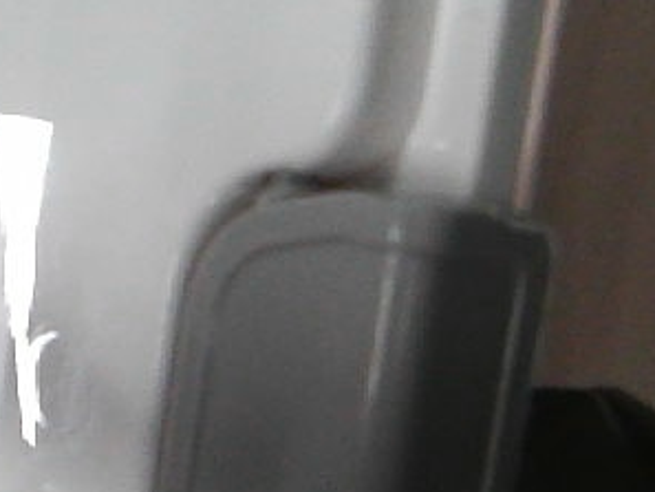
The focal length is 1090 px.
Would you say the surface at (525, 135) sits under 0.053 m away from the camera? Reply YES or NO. NO
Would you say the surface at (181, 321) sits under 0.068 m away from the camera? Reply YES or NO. NO
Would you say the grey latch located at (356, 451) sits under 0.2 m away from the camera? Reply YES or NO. YES
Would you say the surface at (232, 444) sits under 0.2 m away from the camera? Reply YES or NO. YES
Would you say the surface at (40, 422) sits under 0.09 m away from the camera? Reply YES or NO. NO
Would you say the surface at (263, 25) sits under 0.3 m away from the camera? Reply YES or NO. YES
